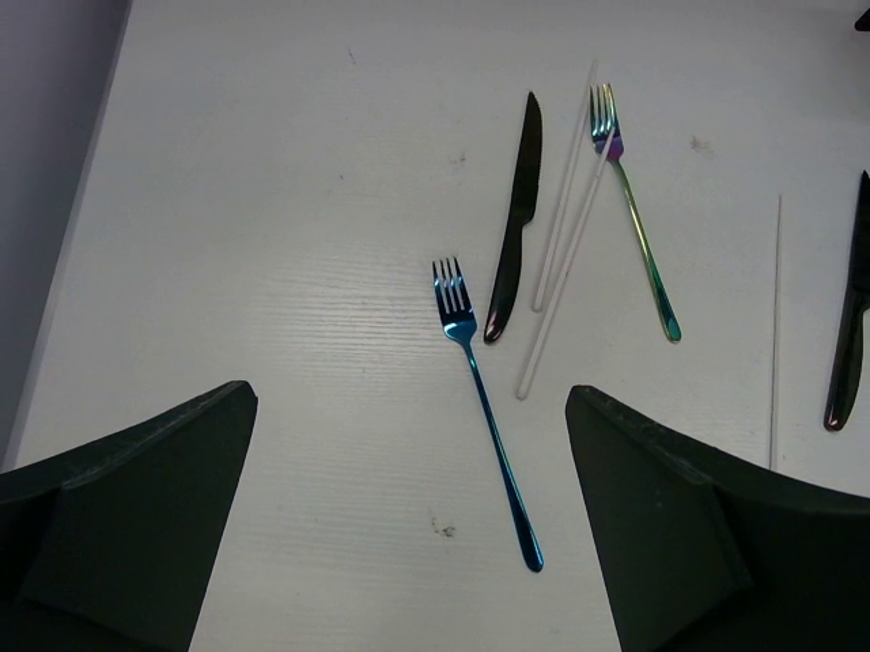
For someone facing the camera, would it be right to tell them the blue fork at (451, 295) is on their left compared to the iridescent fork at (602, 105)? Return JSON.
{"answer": "no"}

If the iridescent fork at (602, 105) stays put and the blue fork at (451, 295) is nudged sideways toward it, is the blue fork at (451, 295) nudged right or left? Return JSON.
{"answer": "right"}

